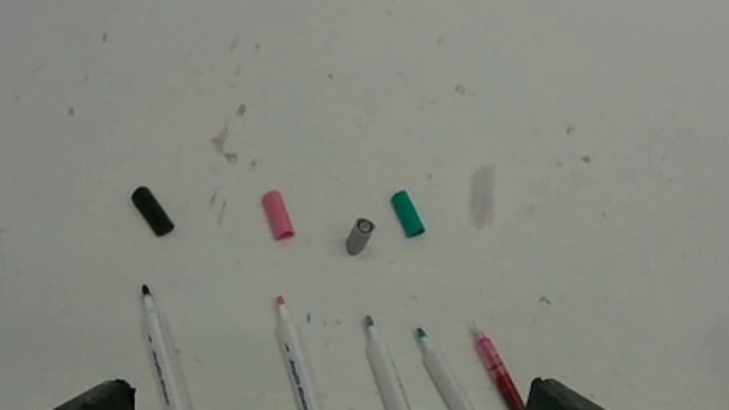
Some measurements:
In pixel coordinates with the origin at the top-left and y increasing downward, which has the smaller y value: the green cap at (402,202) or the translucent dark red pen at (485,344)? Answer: the green cap
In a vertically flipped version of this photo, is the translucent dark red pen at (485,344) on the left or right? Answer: right
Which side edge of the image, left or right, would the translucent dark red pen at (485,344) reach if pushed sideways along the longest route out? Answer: left
